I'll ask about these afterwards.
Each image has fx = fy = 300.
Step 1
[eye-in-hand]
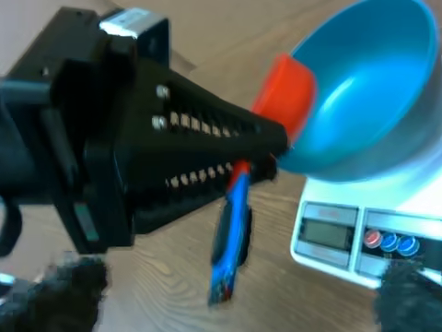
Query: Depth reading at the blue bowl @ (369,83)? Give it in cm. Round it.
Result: 28 cm
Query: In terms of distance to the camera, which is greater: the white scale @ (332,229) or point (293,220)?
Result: point (293,220)
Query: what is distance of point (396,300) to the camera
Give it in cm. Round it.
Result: 8 cm
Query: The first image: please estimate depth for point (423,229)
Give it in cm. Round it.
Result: 21 cm
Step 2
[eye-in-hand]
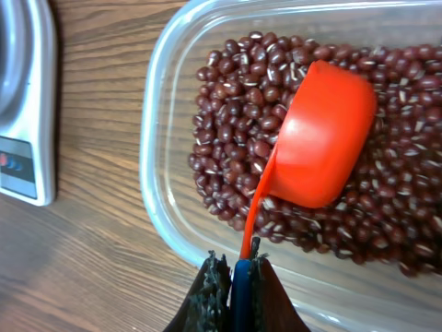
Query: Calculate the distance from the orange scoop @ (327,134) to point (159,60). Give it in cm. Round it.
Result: 8 cm
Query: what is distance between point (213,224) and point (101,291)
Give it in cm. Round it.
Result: 14 cm
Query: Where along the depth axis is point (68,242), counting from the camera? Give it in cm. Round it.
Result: 30 cm
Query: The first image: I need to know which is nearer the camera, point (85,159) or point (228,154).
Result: point (85,159)
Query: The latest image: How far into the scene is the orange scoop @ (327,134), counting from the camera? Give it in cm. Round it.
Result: 11 cm
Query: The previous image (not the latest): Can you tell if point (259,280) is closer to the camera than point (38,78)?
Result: no
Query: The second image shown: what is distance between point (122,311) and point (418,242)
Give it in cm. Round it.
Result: 24 cm
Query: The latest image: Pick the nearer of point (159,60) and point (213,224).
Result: point (159,60)
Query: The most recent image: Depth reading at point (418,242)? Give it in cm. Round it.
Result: 11 cm
